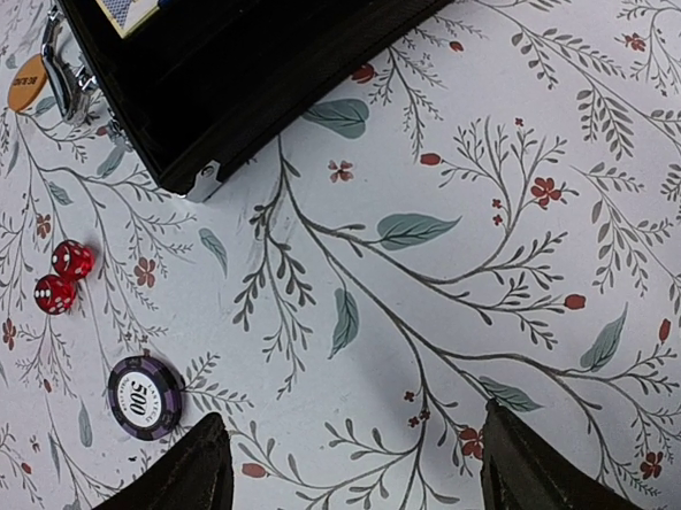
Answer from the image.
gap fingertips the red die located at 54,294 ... 166 mm
